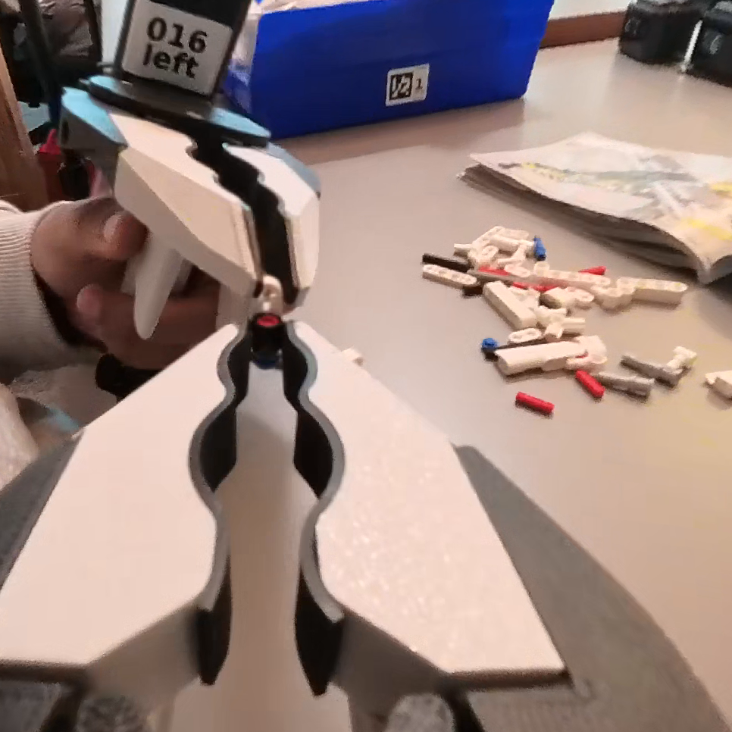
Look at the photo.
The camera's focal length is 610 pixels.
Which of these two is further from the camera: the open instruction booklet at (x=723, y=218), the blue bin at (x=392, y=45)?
blue bin
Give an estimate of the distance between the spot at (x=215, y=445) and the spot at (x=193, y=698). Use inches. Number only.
4.5
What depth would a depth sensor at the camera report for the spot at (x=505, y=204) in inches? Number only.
17.5
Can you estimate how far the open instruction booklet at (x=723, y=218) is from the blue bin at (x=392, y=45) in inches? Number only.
12.2
